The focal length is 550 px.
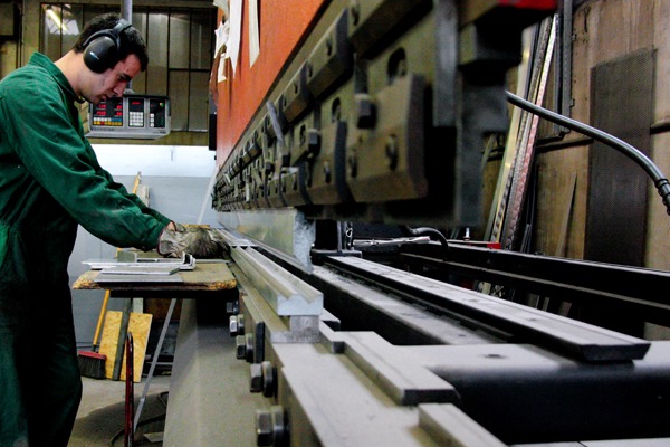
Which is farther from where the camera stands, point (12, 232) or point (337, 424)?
point (12, 232)

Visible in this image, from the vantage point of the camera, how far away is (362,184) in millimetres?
549

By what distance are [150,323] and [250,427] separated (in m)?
3.25

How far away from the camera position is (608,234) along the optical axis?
3.30 meters

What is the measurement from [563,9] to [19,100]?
11.8 ft

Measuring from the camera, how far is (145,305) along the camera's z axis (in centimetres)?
419

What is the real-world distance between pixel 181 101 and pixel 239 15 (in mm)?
7013

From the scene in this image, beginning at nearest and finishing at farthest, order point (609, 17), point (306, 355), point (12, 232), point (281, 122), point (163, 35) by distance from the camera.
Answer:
point (306, 355)
point (281, 122)
point (12, 232)
point (609, 17)
point (163, 35)

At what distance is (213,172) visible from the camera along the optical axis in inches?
187

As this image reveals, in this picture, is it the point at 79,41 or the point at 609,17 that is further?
the point at 609,17

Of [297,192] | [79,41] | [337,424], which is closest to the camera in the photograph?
[337,424]

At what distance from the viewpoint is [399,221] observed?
56 cm

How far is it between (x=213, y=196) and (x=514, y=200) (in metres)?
2.21

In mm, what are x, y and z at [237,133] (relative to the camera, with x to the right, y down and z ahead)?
(-400, -367, 2237)

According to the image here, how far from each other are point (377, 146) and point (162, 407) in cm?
318

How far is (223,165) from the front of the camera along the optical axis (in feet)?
10.3

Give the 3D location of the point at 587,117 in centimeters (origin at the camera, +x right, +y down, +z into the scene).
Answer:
(164, -68, 363)

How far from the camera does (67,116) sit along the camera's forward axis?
1.55 metres

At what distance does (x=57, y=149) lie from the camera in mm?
1406

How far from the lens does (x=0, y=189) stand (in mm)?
1461

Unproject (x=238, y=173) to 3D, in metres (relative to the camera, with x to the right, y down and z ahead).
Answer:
(-0.35, -0.18, 1.98)

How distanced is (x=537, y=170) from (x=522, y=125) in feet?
1.29

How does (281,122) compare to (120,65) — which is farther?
(120,65)
